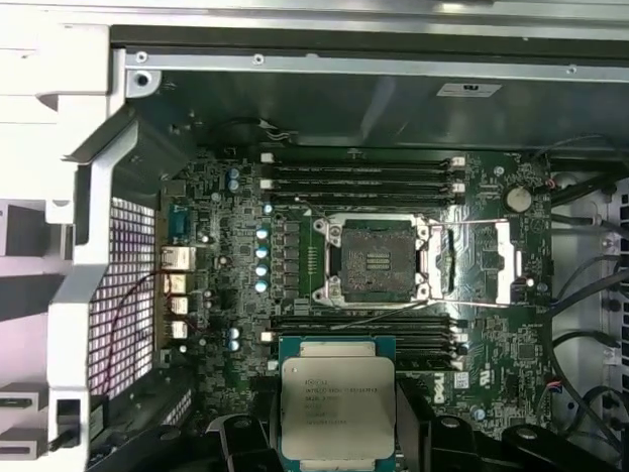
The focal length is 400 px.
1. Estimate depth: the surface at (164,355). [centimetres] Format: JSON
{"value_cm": 28.6}
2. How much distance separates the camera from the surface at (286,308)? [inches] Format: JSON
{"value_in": 12.4}
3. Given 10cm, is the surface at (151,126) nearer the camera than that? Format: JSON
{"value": false}
